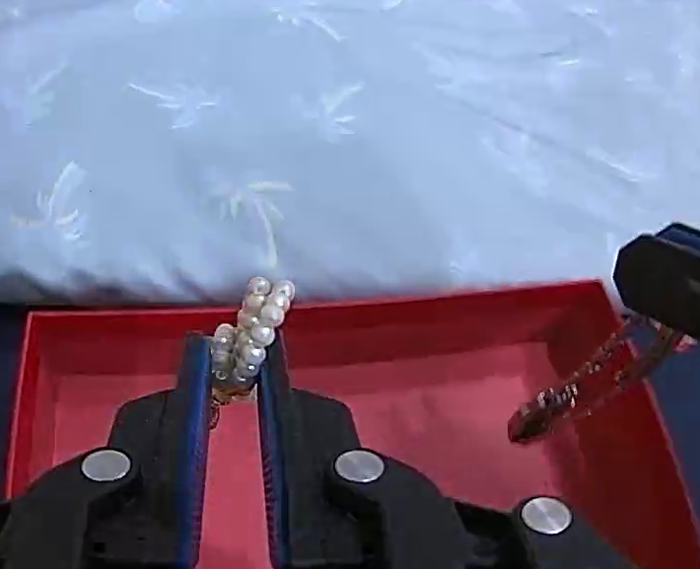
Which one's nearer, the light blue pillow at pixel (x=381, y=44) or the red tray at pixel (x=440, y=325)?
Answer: red tray
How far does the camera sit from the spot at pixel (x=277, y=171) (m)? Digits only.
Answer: 0.276
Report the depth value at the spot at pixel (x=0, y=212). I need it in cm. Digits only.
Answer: 23.0
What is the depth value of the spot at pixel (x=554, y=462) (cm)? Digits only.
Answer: 26.0
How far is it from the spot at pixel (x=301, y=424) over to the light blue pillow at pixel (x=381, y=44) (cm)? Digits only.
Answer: 30.9
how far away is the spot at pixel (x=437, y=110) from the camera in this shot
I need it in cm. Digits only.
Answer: 32.5
